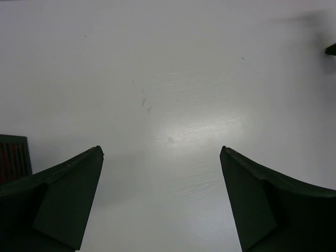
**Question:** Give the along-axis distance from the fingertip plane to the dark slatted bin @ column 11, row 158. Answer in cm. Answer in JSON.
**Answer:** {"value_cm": 6.8}

